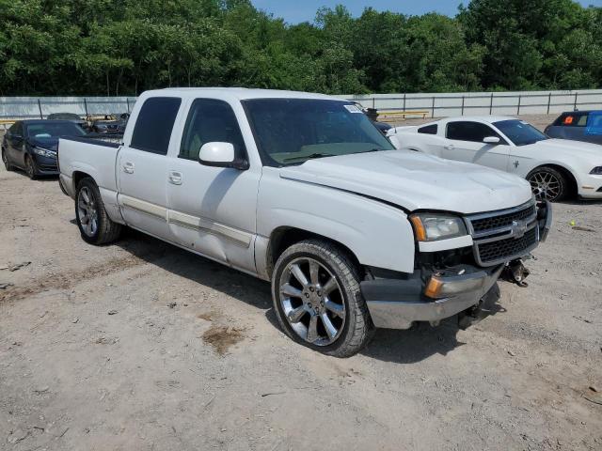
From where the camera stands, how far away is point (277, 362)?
3.73 metres

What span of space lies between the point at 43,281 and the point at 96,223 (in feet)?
3.58

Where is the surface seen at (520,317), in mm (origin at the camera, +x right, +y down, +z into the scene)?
(1853, 774, 4465)

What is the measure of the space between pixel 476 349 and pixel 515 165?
20.2 feet

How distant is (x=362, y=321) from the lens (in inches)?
138

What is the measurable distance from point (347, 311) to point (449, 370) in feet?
2.71

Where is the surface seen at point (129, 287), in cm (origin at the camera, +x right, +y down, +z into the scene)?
(-169, 61, 520)

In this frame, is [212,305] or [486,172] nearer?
[486,172]

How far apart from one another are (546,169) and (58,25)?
106ft

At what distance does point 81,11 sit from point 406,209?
3932 centimetres

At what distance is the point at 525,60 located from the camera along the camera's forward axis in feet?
173

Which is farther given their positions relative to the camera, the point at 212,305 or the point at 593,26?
the point at 593,26

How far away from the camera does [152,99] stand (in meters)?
5.31

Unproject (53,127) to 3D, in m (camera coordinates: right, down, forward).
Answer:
(-6.14, -2.43, 13.10)

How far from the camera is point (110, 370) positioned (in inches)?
143

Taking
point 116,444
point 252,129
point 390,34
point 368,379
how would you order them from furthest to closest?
point 390,34 > point 252,129 > point 368,379 > point 116,444

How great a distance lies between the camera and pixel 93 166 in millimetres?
5953

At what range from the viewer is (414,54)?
1973 inches

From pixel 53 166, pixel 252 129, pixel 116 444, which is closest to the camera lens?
pixel 116 444

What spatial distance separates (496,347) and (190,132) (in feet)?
10.2

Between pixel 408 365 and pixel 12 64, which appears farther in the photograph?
pixel 12 64

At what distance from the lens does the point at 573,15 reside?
6053 cm

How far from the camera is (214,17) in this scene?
48281 millimetres
